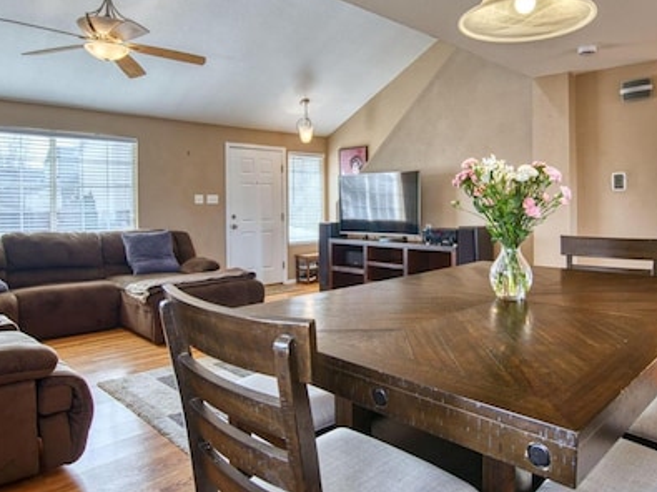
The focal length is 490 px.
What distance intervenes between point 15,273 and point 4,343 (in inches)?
109

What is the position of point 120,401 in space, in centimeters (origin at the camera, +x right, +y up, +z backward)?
(-121, -91, -299)

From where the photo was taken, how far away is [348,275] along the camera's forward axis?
6269 mm

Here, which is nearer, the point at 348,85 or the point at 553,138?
the point at 553,138

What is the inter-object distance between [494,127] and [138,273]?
4.07 m

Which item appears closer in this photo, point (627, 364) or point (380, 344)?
point (627, 364)

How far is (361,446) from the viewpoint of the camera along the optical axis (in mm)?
1191

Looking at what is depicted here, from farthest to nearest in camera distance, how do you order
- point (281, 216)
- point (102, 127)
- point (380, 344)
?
point (281, 216), point (102, 127), point (380, 344)

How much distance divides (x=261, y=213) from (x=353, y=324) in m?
5.82

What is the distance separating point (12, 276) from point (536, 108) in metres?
5.11

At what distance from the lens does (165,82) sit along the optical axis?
5.42m

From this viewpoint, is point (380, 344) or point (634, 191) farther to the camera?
point (634, 191)

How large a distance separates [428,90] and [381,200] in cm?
148

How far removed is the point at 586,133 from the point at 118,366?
425cm

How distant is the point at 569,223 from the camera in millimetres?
4135

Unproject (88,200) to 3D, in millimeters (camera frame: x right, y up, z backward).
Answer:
(-2731, 538, -5801)

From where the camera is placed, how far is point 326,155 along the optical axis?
7.62 meters

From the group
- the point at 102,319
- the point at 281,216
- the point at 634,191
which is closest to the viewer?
the point at 634,191

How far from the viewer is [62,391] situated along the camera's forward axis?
222cm

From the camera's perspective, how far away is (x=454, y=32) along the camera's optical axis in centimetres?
319

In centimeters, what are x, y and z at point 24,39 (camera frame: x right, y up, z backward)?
(-260, 179, -432)

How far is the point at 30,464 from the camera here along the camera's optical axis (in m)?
2.17

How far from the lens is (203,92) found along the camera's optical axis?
5758 millimetres
